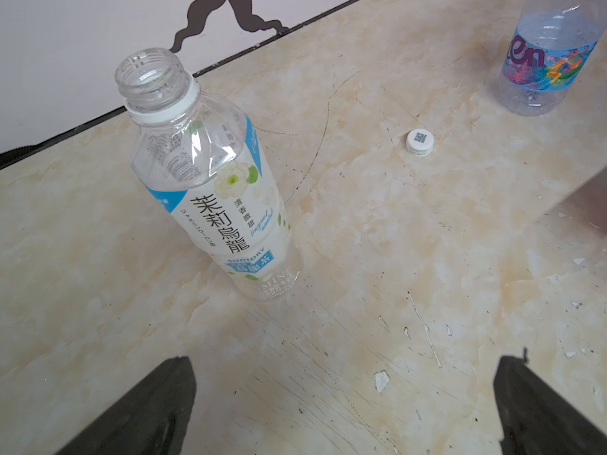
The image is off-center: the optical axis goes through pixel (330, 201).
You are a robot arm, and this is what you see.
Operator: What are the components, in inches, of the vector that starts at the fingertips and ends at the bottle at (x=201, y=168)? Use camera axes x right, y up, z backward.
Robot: (-2.5, 2.4, -2.2)
